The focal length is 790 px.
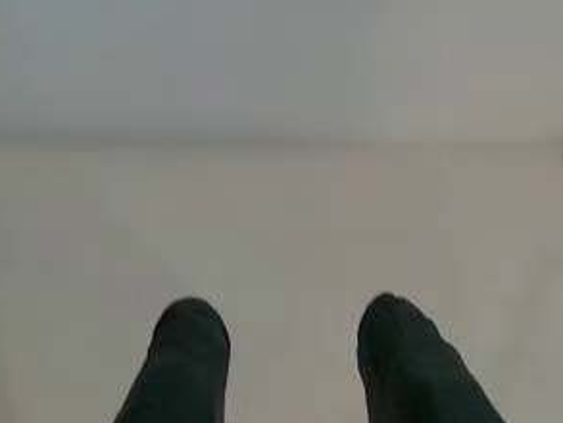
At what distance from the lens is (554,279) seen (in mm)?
915

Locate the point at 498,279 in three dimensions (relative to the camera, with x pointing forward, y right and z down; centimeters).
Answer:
(89.1, 24.1, 7.7)

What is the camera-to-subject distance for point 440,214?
38.56 inches

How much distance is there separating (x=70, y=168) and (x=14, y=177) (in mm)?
65

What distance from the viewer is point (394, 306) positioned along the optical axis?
0.341 feet

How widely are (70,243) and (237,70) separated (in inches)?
12.18

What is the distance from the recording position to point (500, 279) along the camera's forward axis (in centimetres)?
89.2

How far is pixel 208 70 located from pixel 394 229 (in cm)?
29.3

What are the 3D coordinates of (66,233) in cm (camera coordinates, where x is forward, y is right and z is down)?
(80.2, -22.4, 2.4)

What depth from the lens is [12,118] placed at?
891 millimetres

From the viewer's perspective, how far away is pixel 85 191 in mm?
862

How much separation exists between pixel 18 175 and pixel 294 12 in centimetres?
37.8

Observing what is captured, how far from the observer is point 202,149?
987 millimetres

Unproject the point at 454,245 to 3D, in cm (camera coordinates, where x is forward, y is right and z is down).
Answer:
(92.9, 20.1, 4.0)

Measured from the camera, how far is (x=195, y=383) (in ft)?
0.275

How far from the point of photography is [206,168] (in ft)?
3.116

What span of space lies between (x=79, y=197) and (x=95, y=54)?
0.168m

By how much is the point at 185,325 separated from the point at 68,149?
862mm
